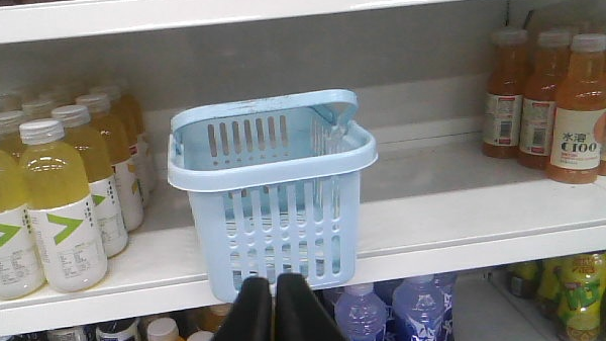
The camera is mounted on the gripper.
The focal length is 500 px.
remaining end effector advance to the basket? 316 mm.
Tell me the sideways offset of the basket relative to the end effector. About 7 mm to the right, I think.
